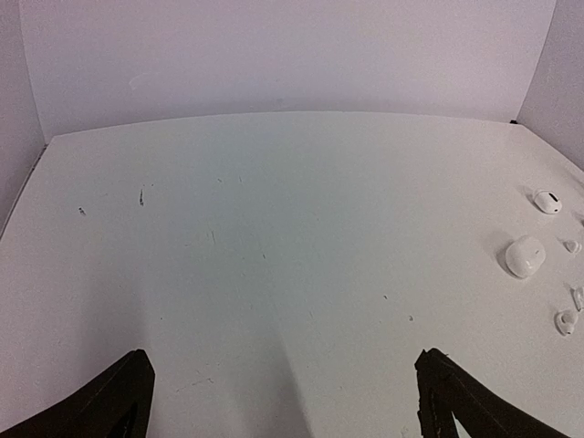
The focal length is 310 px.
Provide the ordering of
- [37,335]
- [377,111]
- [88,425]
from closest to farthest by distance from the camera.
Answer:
[88,425]
[37,335]
[377,111]

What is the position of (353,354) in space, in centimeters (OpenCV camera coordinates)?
(4.6, 9.2, 18.6)

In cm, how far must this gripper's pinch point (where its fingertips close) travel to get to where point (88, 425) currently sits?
6.2

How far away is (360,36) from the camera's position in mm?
454

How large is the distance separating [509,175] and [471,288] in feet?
1.012

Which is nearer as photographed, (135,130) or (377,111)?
(135,130)

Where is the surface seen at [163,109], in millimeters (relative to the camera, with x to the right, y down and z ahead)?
(-183, -158, 433)

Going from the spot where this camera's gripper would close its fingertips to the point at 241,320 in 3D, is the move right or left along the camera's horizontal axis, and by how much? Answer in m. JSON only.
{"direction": "left", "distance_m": 0.028}

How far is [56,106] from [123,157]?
0.560 feet

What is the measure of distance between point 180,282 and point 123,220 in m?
0.093

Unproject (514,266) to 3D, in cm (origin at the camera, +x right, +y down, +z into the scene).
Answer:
(22.9, 5.3, 24.8)

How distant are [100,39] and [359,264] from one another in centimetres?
42.6

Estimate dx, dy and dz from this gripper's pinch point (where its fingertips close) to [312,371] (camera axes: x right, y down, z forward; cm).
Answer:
(1.8, 4.5, 8.2)

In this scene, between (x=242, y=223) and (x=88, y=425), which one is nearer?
(x=88, y=425)

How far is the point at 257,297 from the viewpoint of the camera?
0.215m

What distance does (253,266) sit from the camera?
23.7 cm

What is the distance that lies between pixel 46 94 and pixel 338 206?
1.429 ft

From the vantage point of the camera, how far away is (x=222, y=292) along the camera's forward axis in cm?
21.5

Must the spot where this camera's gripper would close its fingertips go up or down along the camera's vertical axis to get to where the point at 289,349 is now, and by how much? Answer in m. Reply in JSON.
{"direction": "down", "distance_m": 0.034}

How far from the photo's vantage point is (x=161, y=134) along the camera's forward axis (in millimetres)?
389

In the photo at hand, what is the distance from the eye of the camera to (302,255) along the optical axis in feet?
0.823

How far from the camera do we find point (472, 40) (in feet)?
1.694

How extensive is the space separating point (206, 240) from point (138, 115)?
11.37 inches

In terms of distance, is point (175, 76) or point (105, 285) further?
point (175, 76)

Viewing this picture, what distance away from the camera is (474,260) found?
0.861 feet

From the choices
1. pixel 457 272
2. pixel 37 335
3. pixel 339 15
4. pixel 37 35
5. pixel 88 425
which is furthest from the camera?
pixel 339 15

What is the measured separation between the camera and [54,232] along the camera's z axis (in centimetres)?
23.6
